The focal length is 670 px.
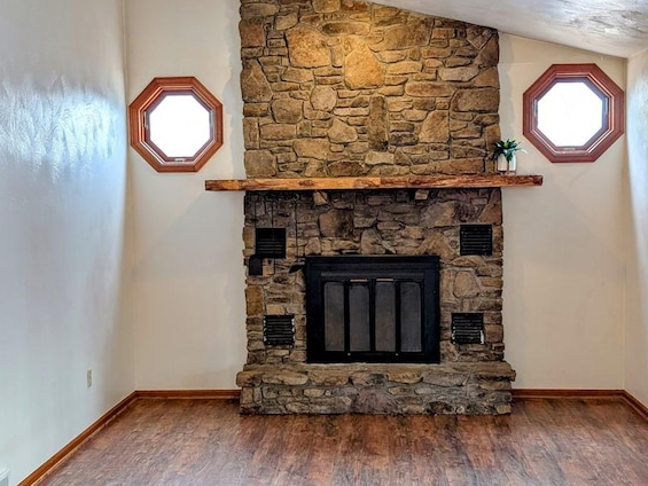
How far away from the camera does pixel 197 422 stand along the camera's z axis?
4.67 m

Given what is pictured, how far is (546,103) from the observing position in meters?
5.09

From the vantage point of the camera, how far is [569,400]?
5.06m

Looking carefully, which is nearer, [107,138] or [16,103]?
[16,103]

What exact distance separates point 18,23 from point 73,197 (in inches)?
42.2

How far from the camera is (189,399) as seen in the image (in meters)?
5.24

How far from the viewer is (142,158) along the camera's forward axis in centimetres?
520

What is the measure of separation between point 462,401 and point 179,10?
142 inches

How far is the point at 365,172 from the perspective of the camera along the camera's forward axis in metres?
5.02

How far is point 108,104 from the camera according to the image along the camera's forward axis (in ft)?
15.7

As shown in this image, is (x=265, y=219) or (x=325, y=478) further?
(x=265, y=219)

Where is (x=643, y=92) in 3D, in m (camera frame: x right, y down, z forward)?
(2.18, -1.03, 4.62)

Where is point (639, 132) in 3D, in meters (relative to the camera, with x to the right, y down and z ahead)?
(2.19, -0.77, 4.72)

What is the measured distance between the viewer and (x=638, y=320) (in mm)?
4780

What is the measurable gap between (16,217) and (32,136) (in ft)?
1.58

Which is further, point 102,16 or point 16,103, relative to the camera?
point 102,16

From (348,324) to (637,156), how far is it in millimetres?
2382

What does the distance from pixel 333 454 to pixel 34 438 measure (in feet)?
5.51

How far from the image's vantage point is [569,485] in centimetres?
351

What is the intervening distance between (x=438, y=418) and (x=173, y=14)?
11.8 ft

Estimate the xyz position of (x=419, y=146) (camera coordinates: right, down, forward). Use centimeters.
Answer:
(71, -72, 502)
